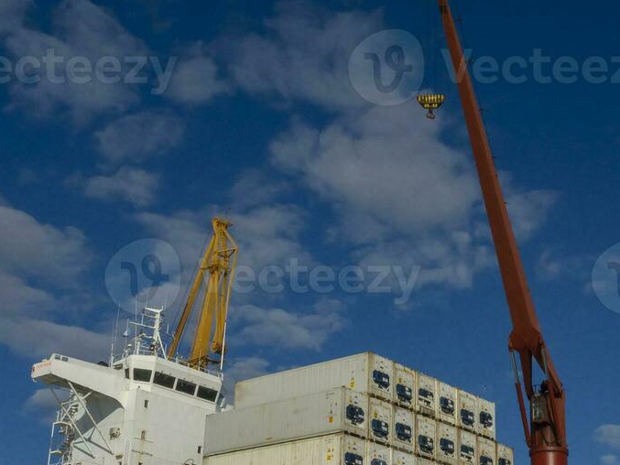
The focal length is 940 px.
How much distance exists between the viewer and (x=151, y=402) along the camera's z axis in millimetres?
50367

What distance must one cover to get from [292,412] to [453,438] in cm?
760

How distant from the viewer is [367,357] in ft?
124

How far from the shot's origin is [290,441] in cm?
3745

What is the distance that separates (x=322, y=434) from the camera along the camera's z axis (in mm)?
36387

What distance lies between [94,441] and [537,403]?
84.8 ft

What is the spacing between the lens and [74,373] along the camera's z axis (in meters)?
50.3

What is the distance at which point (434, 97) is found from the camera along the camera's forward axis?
3548 centimetres

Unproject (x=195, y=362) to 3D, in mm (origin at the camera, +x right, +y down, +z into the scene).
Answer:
(-6743, 7896, 57591)

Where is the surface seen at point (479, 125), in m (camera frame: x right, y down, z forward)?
(6.44, -4.03, 35.71)

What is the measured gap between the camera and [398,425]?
1506 inches

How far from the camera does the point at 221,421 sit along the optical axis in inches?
1623

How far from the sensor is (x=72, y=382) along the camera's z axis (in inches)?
1977

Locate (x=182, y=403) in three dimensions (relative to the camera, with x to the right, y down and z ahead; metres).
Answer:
(-6.75, 9.25, 51.65)

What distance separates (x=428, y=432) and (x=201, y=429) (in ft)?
54.7

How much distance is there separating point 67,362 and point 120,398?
3349 millimetres

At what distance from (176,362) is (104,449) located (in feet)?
22.0

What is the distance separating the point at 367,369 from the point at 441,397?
501cm
